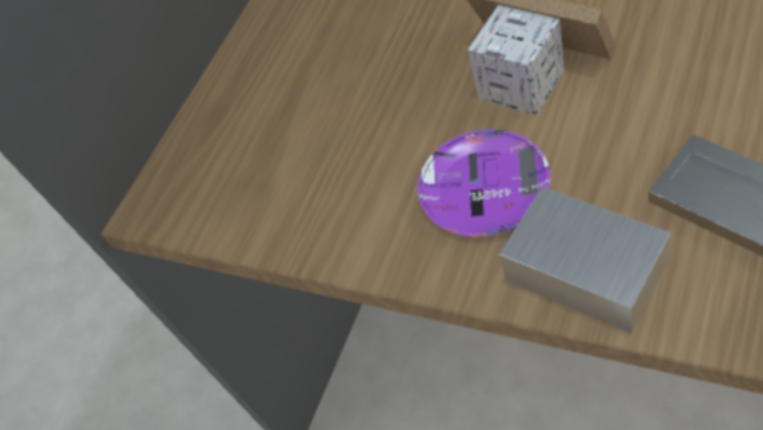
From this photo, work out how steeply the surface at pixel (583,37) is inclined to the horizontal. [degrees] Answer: 67°
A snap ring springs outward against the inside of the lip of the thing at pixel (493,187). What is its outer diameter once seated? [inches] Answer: 5.1 inches
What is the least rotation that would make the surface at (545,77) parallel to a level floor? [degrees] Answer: 90°
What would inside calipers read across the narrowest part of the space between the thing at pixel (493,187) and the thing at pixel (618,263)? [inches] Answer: 0.2 inches
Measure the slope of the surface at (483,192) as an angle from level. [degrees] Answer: 0°
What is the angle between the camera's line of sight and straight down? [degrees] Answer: 38°
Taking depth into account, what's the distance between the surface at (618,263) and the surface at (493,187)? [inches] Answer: 7.2 inches
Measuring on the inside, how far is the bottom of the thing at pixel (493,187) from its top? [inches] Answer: 0.4 inches
